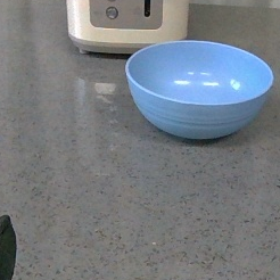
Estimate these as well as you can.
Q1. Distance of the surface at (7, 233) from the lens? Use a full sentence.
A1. The surface at (7, 233) is at a depth of 97 mm.

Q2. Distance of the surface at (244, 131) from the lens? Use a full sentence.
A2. The surface at (244, 131) is at a depth of 432 mm.

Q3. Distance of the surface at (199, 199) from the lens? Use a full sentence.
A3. The surface at (199, 199) is at a depth of 346 mm.

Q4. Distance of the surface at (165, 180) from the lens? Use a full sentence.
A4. The surface at (165, 180) is at a depth of 367 mm.

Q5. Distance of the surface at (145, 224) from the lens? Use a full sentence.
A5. The surface at (145, 224) is at a depth of 323 mm.

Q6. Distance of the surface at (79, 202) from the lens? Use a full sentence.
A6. The surface at (79, 202) is at a depth of 344 mm.

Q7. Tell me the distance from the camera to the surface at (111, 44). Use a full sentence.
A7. From the look of it, the surface at (111, 44) is 550 mm from the camera.

